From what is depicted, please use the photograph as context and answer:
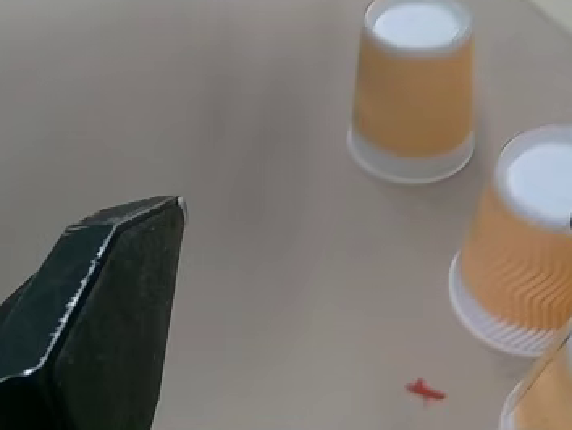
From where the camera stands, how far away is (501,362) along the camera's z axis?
28.2 centimetres

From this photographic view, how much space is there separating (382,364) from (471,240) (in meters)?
0.068

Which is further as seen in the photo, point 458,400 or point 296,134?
point 296,134

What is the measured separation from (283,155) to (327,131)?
3.2 centimetres

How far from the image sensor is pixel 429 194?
0.345 m

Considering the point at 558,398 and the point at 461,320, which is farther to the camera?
the point at 461,320

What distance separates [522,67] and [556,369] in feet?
0.840

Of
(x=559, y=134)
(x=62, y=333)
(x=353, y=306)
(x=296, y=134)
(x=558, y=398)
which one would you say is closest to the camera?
(x=62, y=333)

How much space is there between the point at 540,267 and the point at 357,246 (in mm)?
107

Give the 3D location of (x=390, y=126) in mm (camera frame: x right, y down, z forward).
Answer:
(54, -45, 323)

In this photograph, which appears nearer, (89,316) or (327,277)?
(89,316)

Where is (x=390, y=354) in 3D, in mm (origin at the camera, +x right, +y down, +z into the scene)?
(47, 63, 290)

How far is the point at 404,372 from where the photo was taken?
284 millimetres

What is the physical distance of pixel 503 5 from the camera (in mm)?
448

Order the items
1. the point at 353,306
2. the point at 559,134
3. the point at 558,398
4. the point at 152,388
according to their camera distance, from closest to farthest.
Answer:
the point at 152,388, the point at 558,398, the point at 559,134, the point at 353,306

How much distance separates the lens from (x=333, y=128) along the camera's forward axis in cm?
38.2

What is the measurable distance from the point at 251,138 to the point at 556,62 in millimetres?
207

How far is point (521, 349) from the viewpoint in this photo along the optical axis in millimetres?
281

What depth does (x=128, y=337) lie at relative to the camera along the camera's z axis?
0.077 metres

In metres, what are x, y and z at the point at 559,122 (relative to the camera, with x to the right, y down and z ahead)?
(0.164, -0.056, 0.370)

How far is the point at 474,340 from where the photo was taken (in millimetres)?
290

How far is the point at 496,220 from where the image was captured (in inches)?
9.65
